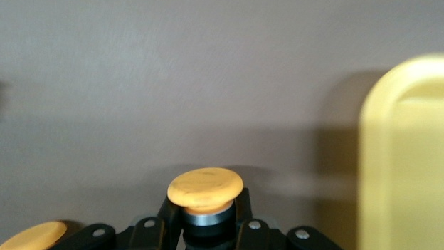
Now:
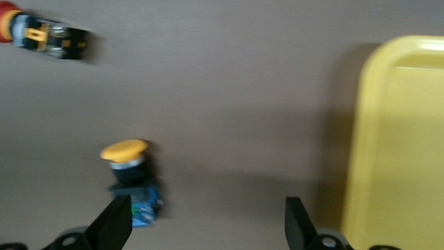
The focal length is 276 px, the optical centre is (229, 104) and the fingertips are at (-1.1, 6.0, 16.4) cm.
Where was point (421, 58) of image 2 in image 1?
[435, 87]
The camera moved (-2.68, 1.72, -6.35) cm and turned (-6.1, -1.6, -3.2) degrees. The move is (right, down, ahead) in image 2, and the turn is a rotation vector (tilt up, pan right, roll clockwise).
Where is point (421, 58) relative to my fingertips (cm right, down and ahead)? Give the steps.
In image 1: (435, 87)
Lens distortion: small
Corrected for the turn = (435, 87) rotated by (6.1, 1.6, 3.2) degrees = (451, 69)
Disparity in x = 451 − 421 = 30 px
Pixels from centre = 451 − 229 = 222 px
Depth = (focal length × move right − pixels from centre × move ahead) ÷ disparity = (276 × (-2.68) − 222 × (-6.35)) ÷ 30 = (-739.68 − (-1409.7)) ÷ 30 = 670.02 ÷ 30 = 22.3 cm
Right of the camera ≈ 15.7 cm
Down from the camera ≈ -3.8 cm
From the fingertips = (right, down, depth) − fingertips = (15.7, -3.8, 22.3) − (-1.1, 6.0, 16.4) = (16.8, -9.8, 5.9) cm
Is that point where the fingertips would close? no
